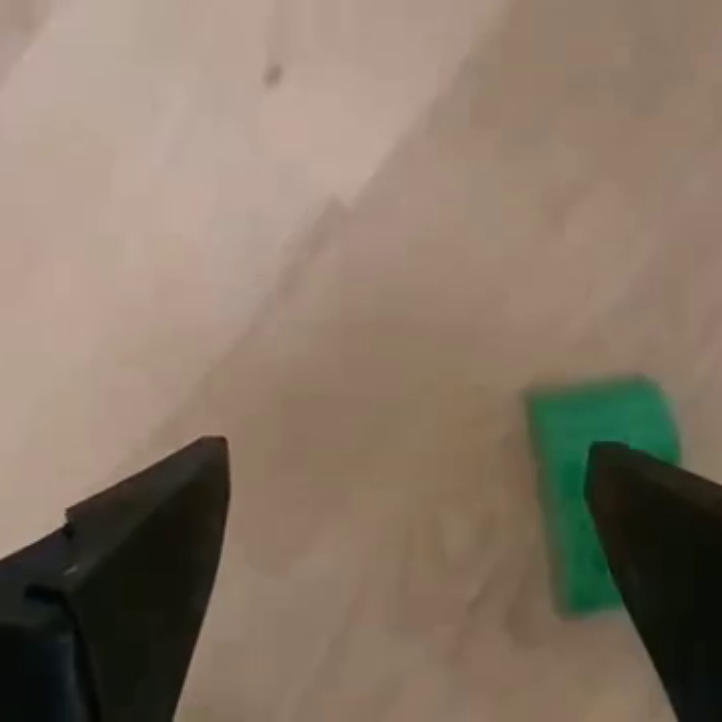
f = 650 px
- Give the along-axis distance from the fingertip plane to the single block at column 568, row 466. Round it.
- 0.05 m.
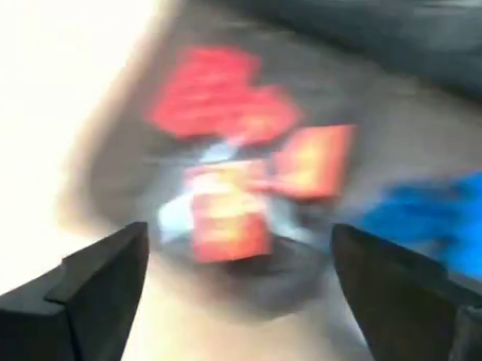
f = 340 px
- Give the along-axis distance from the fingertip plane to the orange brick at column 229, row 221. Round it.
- 0.11 m.
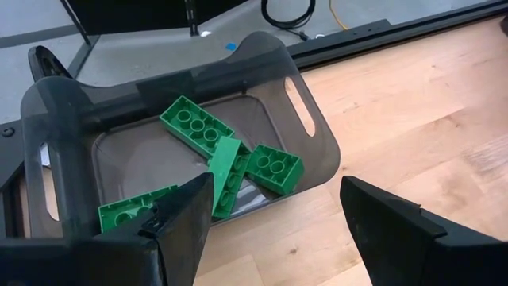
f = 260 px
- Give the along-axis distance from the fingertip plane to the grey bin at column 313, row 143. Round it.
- 0.11 m.
